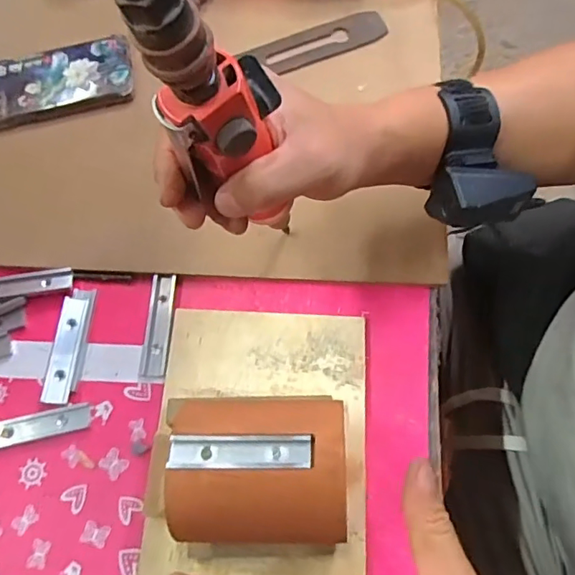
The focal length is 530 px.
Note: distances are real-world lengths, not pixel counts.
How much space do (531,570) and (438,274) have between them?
252mm

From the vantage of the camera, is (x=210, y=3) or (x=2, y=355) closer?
(x=2, y=355)

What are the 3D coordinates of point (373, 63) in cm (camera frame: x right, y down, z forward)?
(7.9, -20.6, 47.3)

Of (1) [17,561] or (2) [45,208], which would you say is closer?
(1) [17,561]

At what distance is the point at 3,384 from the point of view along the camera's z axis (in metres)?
0.408

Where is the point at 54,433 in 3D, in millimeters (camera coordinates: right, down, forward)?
(-164, 103, 391)

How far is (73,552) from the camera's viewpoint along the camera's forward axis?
36.8 cm

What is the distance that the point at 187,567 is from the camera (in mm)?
347

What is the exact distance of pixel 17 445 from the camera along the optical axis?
39.1 centimetres

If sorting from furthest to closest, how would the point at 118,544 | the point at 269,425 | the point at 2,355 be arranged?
the point at 2,355, the point at 118,544, the point at 269,425

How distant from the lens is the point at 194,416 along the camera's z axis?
319 millimetres

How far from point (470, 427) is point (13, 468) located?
0.372 metres

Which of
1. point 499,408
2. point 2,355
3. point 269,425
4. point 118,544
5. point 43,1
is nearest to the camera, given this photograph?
point 269,425

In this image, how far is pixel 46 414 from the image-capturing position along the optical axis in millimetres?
396

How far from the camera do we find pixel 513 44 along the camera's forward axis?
1245mm

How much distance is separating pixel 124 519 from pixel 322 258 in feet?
0.750

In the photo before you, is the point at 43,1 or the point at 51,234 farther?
the point at 43,1

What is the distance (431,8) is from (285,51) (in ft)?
0.492

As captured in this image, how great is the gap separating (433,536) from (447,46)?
1.232 m

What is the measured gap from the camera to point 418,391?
38.3 cm

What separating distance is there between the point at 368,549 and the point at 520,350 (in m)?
0.219

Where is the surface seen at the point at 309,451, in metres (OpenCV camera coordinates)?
(0.013, 0.090, 0.299)

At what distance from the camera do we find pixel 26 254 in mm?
438
